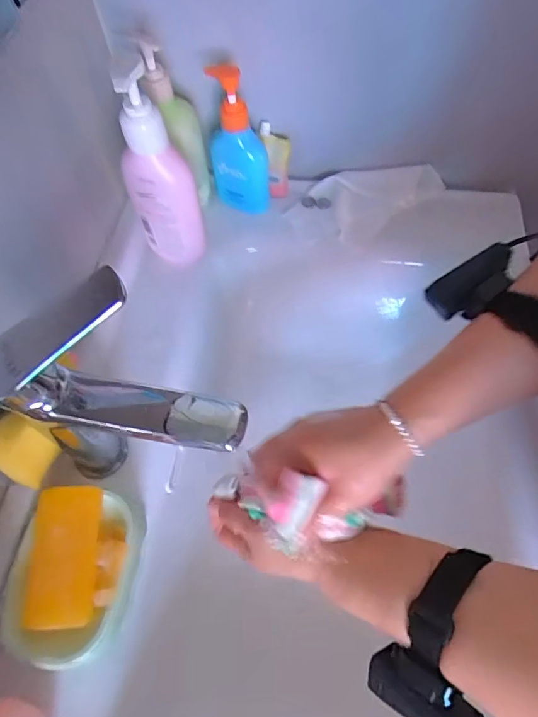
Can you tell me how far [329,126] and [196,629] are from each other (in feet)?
1.975

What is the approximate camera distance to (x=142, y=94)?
1.293ft

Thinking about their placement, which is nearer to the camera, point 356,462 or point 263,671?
point 356,462

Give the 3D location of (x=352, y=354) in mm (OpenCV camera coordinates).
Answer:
(115, -6, 618)

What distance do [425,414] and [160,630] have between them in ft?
1.060

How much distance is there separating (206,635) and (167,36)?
0.628 m

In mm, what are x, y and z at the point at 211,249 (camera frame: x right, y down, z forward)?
(-74, -140, 574)

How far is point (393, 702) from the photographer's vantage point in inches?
12.12

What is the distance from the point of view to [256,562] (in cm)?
37.8

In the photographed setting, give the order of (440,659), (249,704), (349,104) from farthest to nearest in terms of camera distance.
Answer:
(349,104) → (249,704) → (440,659)

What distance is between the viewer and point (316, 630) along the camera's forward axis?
0.477m

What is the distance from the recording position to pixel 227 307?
61.0cm

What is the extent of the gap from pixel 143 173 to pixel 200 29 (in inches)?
7.05

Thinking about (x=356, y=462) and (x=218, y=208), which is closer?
(x=356, y=462)

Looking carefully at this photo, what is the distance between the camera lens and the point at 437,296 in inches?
14.80

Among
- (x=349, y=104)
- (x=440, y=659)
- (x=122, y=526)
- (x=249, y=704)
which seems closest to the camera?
(x=440, y=659)

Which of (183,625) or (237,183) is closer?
(183,625)

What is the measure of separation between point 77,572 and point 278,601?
228 millimetres

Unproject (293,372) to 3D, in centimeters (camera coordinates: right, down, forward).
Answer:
(3.5, 2.0, 63.1)

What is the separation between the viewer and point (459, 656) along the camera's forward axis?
10.56 inches

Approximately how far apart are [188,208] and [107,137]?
121 millimetres

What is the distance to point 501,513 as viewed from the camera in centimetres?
41.8

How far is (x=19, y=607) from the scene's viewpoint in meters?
0.336
